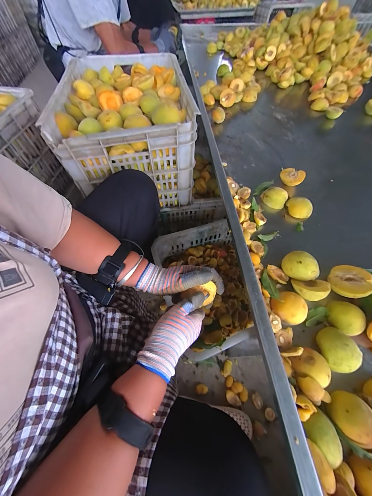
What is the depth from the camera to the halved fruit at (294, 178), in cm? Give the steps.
Opposite edges: (279, 176), (305, 176)
Physical span across the line of sight ~ 7.5 cm
Span in pixels = 305 - 279 = 26 px
Focal length ~ 180 px
Distance from the camera = focal length * physical span / span in pixels = 180 * 7.5 / 26 = 51.9 cm
